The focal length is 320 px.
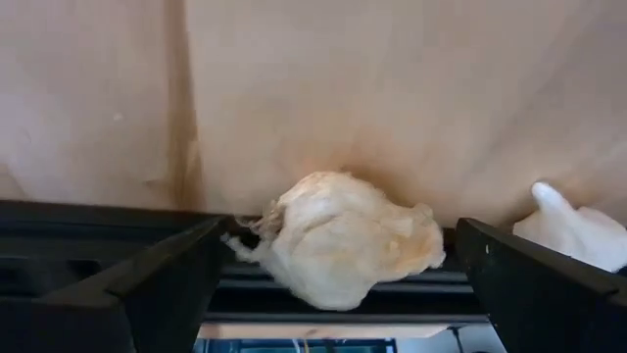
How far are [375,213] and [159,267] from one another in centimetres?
5.7

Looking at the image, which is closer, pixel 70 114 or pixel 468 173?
pixel 70 114

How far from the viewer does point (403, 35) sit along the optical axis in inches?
2.79

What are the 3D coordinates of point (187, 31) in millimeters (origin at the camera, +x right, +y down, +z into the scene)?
(-27, -31, 67)

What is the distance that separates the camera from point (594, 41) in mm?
75

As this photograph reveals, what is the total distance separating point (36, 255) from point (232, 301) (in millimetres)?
69

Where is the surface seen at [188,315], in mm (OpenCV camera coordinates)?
(-33, 36, 83)

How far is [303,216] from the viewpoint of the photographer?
0.288 feet

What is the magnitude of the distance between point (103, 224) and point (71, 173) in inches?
0.79

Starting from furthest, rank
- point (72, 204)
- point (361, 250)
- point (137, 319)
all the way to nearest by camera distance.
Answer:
point (72, 204), point (361, 250), point (137, 319)

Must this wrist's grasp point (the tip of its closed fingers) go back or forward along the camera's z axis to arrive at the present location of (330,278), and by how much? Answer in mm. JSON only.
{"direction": "back", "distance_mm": 24}

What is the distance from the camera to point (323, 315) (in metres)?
0.150

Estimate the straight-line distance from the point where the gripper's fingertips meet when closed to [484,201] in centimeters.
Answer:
6.0

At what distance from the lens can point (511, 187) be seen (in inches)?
4.70

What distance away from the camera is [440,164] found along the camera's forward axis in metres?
0.106

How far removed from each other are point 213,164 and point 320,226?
40 millimetres

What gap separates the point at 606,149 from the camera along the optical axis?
0.105 metres

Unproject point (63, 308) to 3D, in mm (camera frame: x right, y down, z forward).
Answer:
(-37, 19, 46)

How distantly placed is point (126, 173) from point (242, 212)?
0.041 metres

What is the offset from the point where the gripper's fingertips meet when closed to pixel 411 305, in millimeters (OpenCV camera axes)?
(37, 43, 45)

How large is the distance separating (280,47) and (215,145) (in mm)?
37

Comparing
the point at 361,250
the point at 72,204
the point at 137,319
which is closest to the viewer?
the point at 137,319

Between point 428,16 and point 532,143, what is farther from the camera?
point 532,143

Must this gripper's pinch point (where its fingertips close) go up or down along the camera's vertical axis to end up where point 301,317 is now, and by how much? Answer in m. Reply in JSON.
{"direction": "down", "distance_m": 0.045}

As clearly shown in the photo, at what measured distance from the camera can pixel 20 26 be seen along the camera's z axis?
64mm

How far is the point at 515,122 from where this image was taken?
0.306ft
